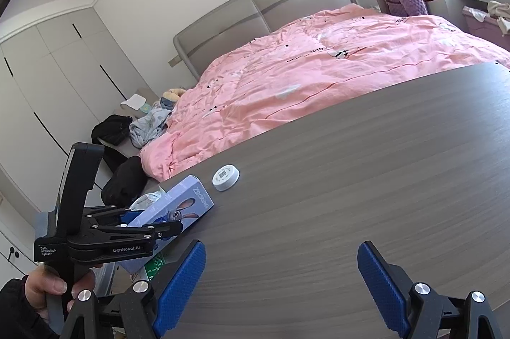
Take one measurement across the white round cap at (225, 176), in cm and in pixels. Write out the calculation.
Actual size: about 3.9 cm
Opposite edges: (215, 188), (235, 167)
Size in the image = sqrt((235 - 215)^2 + (188 - 167)^2) = 29 px
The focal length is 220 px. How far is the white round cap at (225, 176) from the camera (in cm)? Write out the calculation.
Distance from the camera = focal length * actual size / size in the image = 220 * 3.9 / 29 = 29.6 cm
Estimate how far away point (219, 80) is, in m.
1.347
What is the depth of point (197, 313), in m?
0.181
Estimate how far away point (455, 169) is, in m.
0.157
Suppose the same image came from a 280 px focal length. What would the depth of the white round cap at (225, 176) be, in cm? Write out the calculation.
Distance from the camera = focal length * actual size / size in the image = 280 * 3.9 / 29 = 37.7 cm
